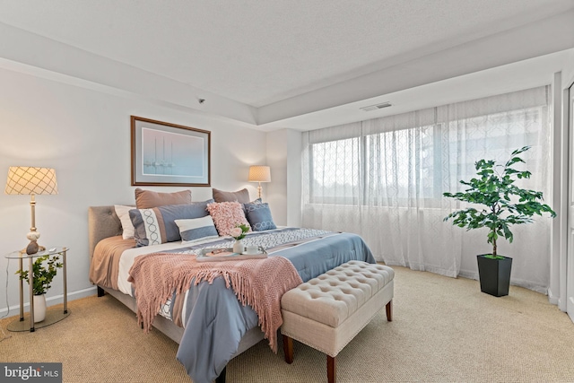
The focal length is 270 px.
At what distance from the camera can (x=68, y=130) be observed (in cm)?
294

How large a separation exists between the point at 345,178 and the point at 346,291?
3098 mm

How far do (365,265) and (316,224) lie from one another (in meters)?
2.72

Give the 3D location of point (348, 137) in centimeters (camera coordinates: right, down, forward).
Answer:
(107, -94, 479)

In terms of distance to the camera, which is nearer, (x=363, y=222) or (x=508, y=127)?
(x=508, y=127)

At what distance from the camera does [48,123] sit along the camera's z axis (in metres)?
2.81

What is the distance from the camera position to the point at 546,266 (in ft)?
10.2

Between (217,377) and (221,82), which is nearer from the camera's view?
(217,377)

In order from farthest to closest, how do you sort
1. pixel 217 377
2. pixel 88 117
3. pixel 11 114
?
pixel 88 117
pixel 11 114
pixel 217 377

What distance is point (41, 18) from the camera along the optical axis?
2262mm

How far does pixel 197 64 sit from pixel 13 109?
1791mm

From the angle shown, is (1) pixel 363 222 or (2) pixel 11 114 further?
(1) pixel 363 222

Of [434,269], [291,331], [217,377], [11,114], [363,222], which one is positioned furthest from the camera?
[363,222]

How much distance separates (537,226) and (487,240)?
0.52m

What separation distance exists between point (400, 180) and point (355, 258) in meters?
1.88

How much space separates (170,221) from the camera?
292 cm

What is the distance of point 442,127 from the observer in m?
3.77

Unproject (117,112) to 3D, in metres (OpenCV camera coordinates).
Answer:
(-2.04, -0.95, 3.30)

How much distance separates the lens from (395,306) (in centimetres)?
280

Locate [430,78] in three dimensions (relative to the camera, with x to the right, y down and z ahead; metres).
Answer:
(1.53, -1.20, 2.92)

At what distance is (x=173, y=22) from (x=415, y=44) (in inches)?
89.0

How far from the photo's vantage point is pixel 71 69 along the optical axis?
271 centimetres

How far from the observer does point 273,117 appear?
448 cm
